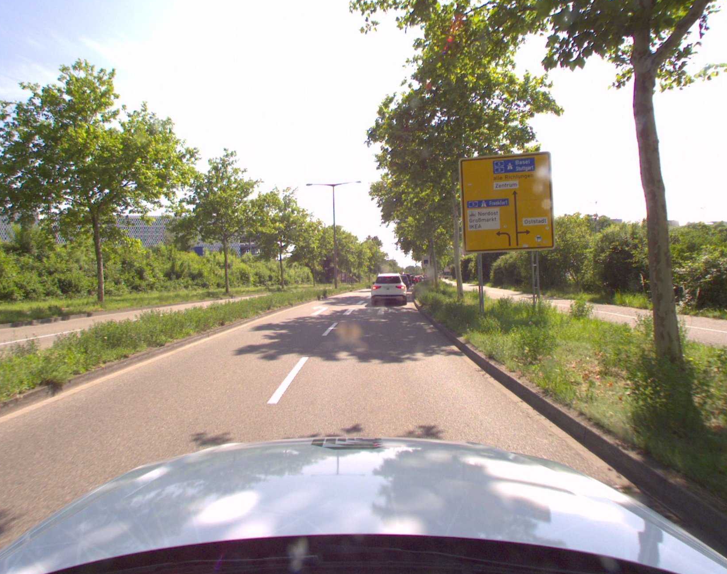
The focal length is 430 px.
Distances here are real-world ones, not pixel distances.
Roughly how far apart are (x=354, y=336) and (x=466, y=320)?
116 inches

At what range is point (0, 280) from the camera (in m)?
27.9

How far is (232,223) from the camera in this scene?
112ft

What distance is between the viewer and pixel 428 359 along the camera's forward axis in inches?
314

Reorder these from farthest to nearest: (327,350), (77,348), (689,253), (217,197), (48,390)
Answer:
(217,197) > (689,253) > (327,350) > (77,348) > (48,390)

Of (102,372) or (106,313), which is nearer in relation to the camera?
(102,372)

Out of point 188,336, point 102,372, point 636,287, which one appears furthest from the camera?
point 636,287

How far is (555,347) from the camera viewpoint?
740cm

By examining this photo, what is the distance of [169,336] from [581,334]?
9.00 metres

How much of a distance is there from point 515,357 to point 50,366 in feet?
22.4

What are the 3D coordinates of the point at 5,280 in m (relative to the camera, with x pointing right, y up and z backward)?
(-25.44, 0.47, -29.00)

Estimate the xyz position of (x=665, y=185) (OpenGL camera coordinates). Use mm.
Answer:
(3787, 1265, -5578)

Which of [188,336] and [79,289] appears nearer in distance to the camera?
[188,336]

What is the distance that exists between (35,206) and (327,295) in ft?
59.6

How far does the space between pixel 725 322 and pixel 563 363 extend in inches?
333

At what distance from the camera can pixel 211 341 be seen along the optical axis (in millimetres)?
10398

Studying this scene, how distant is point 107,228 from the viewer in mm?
22607

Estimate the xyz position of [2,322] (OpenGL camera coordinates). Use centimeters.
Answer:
(-1236, -118, -1398)

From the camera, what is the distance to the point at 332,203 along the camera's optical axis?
39.6 meters

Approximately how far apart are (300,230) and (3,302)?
28.9 metres

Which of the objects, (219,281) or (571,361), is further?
(219,281)

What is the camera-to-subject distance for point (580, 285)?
82.6ft

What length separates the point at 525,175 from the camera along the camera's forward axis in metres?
13.4
